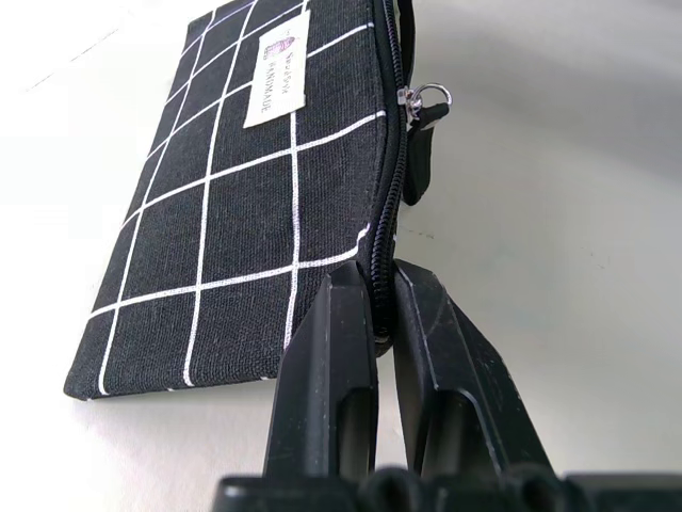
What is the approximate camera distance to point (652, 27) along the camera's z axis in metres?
0.29

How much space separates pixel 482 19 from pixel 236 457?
0.958ft

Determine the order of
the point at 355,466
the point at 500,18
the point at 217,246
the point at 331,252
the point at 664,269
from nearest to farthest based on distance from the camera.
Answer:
1. the point at 355,466
2. the point at 331,252
3. the point at 217,246
4. the point at 664,269
5. the point at 500,18

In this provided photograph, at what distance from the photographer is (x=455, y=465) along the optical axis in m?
0.06

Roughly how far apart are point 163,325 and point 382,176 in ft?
0.28

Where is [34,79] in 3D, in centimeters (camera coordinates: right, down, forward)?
(-15.9, -9.2, 21.6)

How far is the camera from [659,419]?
0.15 metres

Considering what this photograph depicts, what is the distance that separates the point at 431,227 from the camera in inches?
7.47

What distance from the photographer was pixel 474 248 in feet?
0.61

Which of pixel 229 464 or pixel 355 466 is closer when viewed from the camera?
pixel 355 466

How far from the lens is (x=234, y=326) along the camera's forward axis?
124mm

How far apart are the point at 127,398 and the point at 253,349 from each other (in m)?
0.06

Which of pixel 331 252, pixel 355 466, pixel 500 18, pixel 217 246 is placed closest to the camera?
pixel 355 466

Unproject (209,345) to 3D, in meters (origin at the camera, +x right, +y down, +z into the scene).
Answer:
(-0.039, 0.026, 0.125)

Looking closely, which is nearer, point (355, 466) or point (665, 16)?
point (355, 466)

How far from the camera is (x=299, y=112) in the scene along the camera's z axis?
0.14 metres

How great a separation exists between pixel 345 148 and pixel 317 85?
0.04 meters

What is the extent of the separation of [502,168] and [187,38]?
0.619 ft

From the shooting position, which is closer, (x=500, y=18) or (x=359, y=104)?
(x=359, y=104)

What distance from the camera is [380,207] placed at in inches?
4.05

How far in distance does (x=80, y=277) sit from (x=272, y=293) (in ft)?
0.30

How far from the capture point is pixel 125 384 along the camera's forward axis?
0.14m

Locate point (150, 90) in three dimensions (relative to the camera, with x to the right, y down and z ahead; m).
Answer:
(-0.100, -0.087, 0.219)
